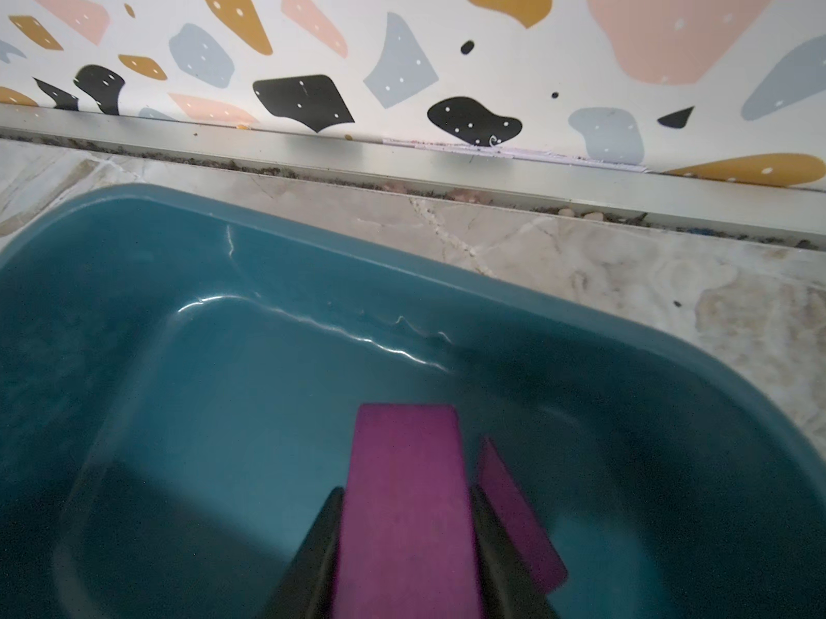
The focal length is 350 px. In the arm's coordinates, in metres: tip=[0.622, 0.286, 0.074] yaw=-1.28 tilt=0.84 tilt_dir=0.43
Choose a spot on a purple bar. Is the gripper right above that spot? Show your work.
Purple bar: pixel (401, 508)
Where the gripper would land: (409, 504)
Error right in the image ≈ 0.001 m
Error up in the image ≈ 0.002 m
Image right, in the arm's axes = (cos(yaw), sin(yaw)) = (cos(-1.28), sin(-1.28)) = (0.287, -0.958)
Image up, in the arm's axes = (-sin(yaw), cos(yaw)) = (0.958, 0.287)
Move = error right × image right + error up × image up = 0.001 × (0.287, -0.958) + 0.002 × (0.958, 0.287) = (0.002, 0.000) m
New position = tip + move = (0.622, 0.286) + (0.002, 0.000) = (0.624, 0.286) m
Distance to move = √(0.002² + 0.000²) = 0.002 m
Lined up (within 0.02 m)? 0.002 < 0.02, so yes
